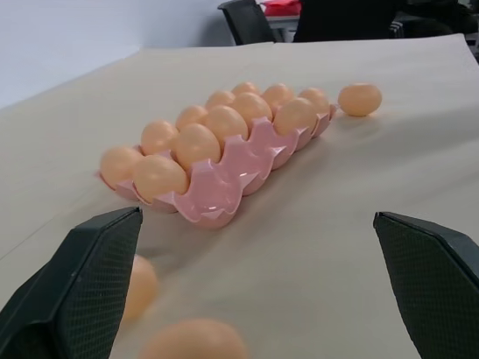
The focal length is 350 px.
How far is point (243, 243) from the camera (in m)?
0.24
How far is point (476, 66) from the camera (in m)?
0.53
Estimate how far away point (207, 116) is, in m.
0.31
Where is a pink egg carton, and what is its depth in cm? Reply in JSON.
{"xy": [210, 202], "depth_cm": 25.1}
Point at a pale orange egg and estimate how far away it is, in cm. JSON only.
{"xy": [158, 175], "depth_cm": 25.5}
